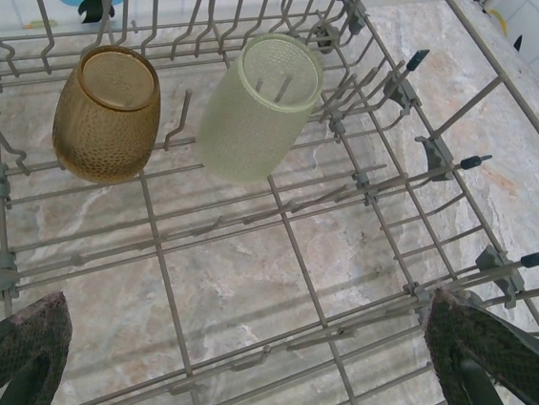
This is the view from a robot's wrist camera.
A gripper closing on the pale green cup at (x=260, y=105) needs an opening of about 0.065 metres.
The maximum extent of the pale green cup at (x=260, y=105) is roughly 0.124 metres.
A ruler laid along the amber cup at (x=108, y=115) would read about 0.095 metres.
